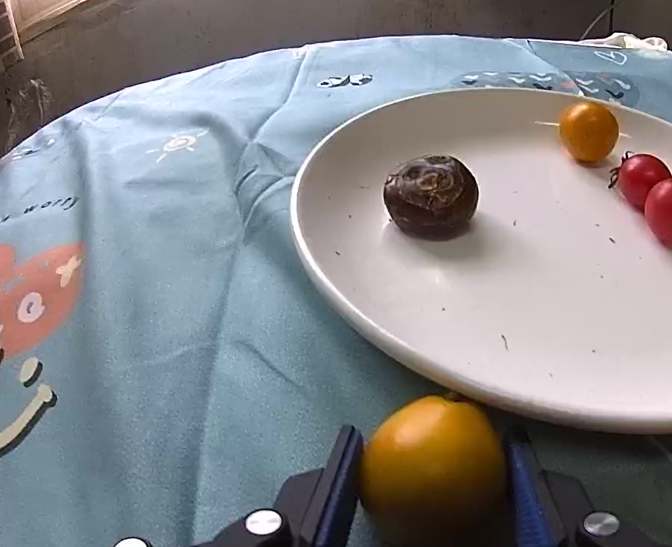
Determine whether the round yellow fruit at [430, 474] or the blue cloth at [132, 295] is closer to the camera.
Answer:
The round yellow fruit.
i need the depth for the small yellow tomato at [589, 129]
[cm]
Answer:
Somewhere near 22.9cm.
If I'm looking through this camera, how far away is the dark wrinkled fruit at [430, 196], in cm?
Answer:
About 19.4cm.
Give the depth of the white plate at [543, 311] relative to the camera. [cm]
Answer:
About 16.1cm.
How far does the spot at [633, 135] lie from the point of view of this shot, in cm?
Answer:
Estimated at 24.1cm.
How far off is the spot at [342, 295] from the dark wrinkled fruit at [430, 196], in cm?
Answer:
7.8cm or so.
Need to know the nearer one: the spot at [378, 158] or the spot at [108, 398].
Answer:
The nearer one is the spot at [108, 398].
